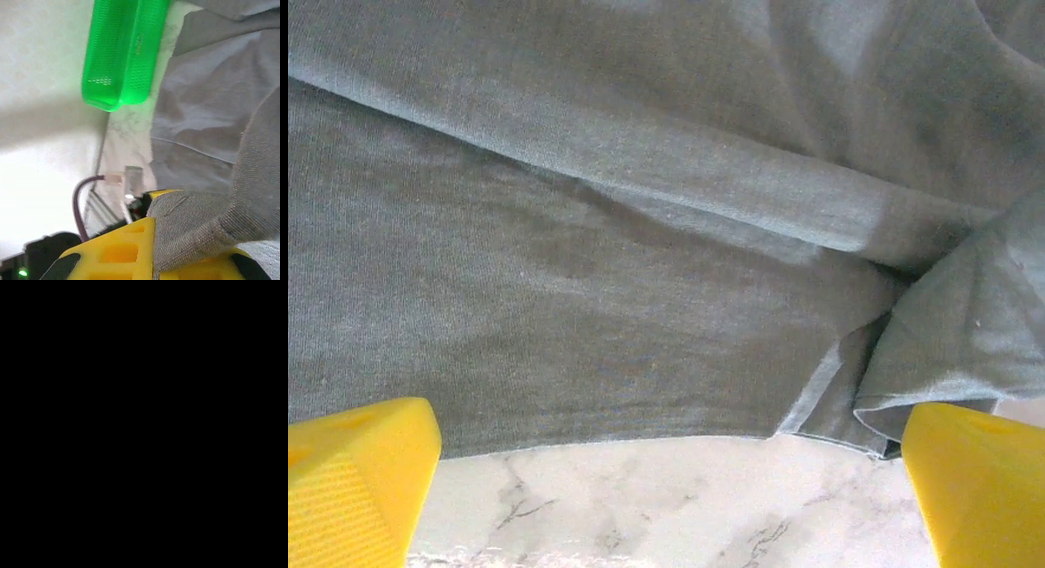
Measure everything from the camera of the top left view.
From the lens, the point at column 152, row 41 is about 544 mm away.
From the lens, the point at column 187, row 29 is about 493 mm away.
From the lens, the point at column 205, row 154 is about 426 mm away.
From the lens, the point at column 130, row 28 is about 678 mm away.
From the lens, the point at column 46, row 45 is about 644 mm away.
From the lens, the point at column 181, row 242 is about 62 mm away.
